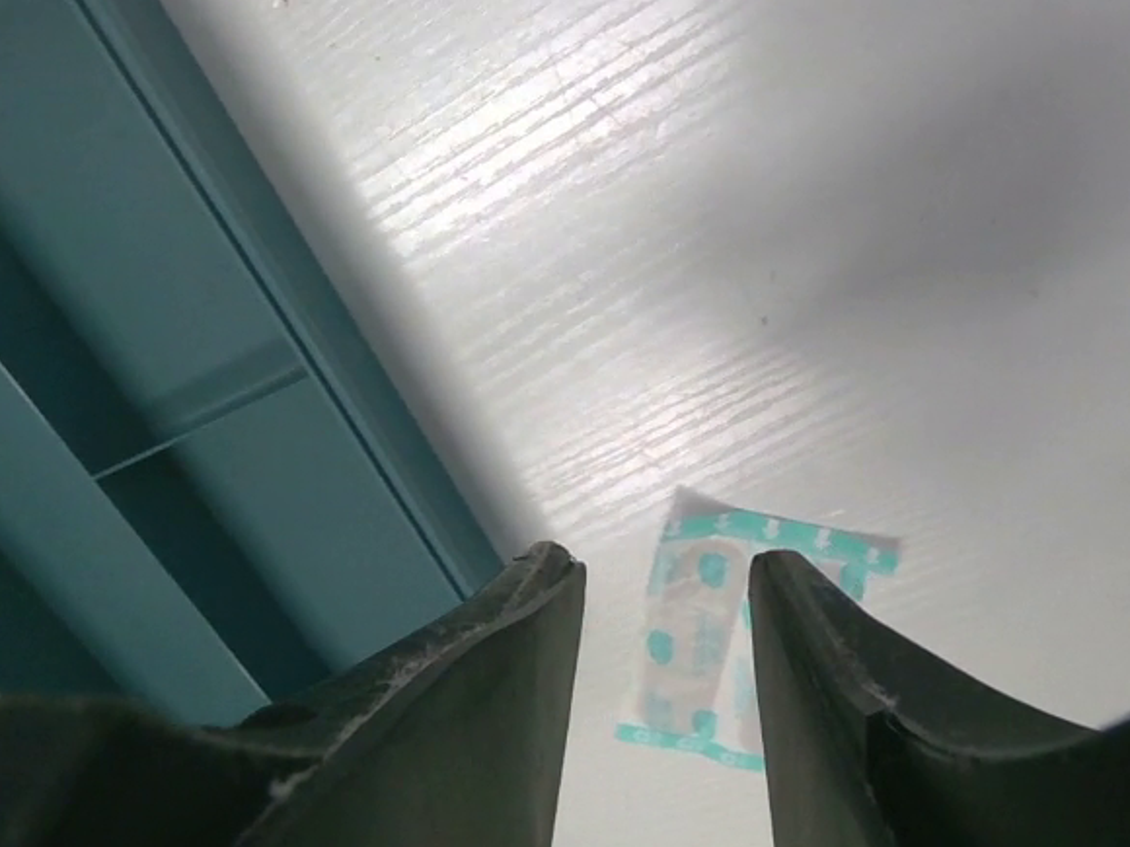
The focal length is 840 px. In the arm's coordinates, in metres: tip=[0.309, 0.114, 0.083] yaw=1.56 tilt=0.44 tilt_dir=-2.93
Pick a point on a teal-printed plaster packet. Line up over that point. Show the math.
Teal-printed plaster packet: pixel (692, 703)
Going straight down, the gripper lands at: (697, 408)
Offset right in the picture ≈ 0.001 m
Offset up in the picture ≈ -0.097 m
Picture right, in the arm's axes = (cos(yaw), sin(yaw)) = (cos(1.56), sin(1.56)) = (0.011, 1.000)
Picture up, in the arm's axes = (-sin(yaw), cos(yaw)) = (-1.000, 0.011)
Move = offset right × picture right + offset up × picture up = 0.001 × (0.011, 1.000) + (-0.097) × (-1.000, 0.011) = (0.097, 0.000) m
New position = tip + move = (0.309, 0.114) + (0.097, 0.000) = (0.406, 0.114) m
Length of the move = √(0.097² + 0.000²) = 0.097 m
Lined up before moving (within 0.02 m)? 0.097 ≥ 0.02, so no
